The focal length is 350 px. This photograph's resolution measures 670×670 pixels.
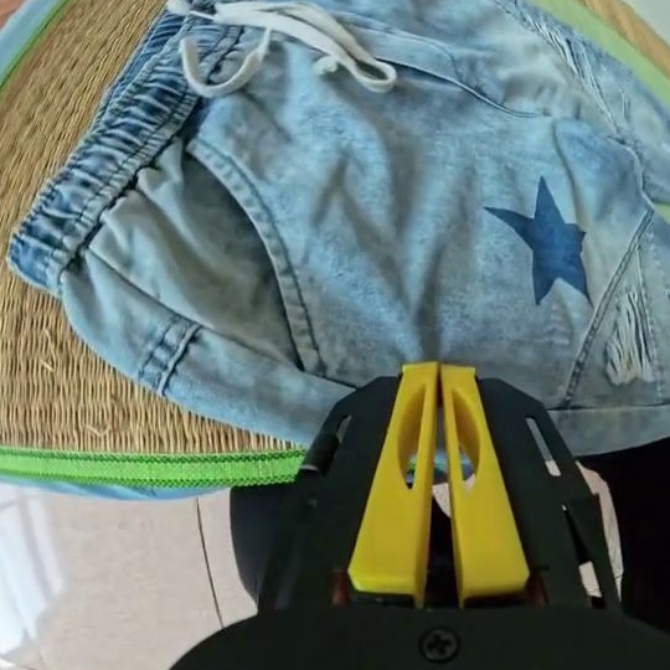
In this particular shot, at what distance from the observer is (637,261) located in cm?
24.1

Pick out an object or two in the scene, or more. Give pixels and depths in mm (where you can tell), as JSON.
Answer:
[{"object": "white drawstring", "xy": [307, 27]}, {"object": "blue pants", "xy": [400, 211], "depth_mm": 185}]

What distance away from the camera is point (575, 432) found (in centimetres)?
18.1

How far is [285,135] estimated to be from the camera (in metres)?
0.18

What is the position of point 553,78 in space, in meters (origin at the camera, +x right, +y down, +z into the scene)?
(0.194, -0.272, 0.255)

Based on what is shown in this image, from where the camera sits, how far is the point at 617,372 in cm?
20.4

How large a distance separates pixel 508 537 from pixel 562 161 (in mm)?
291

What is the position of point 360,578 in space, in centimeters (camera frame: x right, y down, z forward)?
(0.2, 4.7, 5.8)

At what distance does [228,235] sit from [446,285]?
0.378 feet

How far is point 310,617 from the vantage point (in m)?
0.05

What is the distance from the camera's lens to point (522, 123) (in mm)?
228

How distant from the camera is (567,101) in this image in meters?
0.25

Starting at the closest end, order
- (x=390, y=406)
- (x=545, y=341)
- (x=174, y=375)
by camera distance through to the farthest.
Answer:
(x=390, y=406) < (x=174, y=375) < (x=545, y=341)

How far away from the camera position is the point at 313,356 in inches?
6.30

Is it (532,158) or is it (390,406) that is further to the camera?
(532,158)

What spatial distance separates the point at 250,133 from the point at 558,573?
0.22 metres

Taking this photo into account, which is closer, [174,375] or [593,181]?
[174,375]

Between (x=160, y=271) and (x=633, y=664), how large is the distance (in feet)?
0.60
